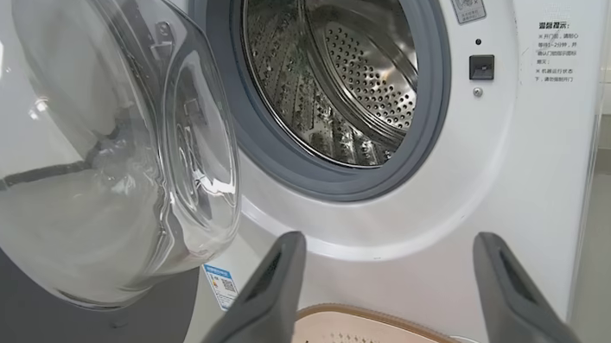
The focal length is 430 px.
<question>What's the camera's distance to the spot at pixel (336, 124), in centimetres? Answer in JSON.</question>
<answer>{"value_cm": 83}</answer>
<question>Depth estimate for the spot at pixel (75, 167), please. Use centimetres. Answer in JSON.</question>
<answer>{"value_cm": 29}</answer>
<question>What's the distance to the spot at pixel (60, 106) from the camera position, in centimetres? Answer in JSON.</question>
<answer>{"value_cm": 29}</answer>
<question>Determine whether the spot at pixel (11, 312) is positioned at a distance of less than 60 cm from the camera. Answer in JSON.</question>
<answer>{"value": true}</answer>
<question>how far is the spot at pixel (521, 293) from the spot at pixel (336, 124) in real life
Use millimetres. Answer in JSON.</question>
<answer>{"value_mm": 758}</answer>
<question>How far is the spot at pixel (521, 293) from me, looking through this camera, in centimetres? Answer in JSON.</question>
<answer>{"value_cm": 8}</answer>
